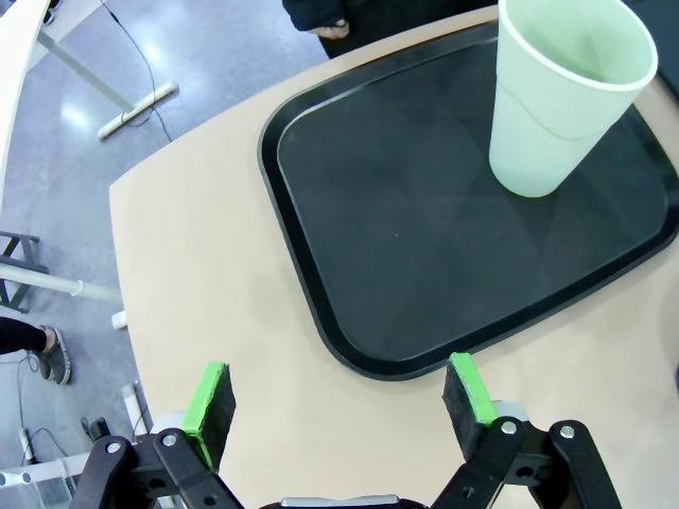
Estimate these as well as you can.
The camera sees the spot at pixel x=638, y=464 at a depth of 21.2 cm.
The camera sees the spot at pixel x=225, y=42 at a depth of 156.7 cm.
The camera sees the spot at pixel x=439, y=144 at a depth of 30.5 cm.
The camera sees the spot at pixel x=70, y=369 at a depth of 137.6 cm.
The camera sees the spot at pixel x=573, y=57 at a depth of 18.4 cm.
